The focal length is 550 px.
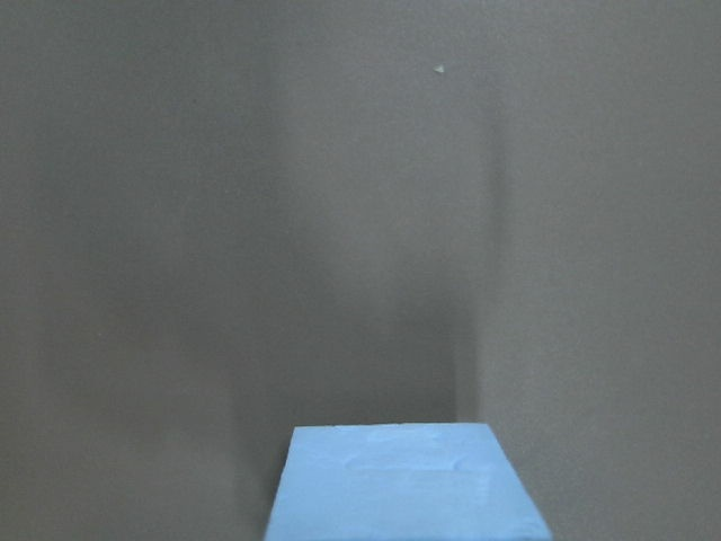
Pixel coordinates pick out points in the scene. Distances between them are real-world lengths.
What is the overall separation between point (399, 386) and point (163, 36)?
0.148 meters

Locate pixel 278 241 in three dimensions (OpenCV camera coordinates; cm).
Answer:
(-4.6, -1.0, 19.4)

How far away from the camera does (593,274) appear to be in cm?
19.5

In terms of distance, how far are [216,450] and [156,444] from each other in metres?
0.022

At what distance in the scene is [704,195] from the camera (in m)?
0.195

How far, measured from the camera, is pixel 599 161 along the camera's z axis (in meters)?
0.195

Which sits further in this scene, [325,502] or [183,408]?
[183,408]

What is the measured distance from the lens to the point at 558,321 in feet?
0.641

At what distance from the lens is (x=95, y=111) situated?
0.192 m

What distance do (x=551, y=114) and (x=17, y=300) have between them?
0.199m

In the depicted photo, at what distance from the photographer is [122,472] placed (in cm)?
19.4

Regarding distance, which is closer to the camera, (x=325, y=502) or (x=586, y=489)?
(x=325, y=502)

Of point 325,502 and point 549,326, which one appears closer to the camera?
point 325,502

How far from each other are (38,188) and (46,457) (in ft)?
0.311

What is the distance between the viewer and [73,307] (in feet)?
0.634

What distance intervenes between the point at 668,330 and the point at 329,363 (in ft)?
0.397

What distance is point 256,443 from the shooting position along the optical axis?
195mm

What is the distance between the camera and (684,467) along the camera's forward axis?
0.644 ft

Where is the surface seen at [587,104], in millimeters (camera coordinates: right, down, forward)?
(63, -59, 194)

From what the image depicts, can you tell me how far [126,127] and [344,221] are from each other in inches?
3.27

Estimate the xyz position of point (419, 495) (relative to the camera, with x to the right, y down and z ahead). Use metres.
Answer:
(0.002, 0.053, 0.129)
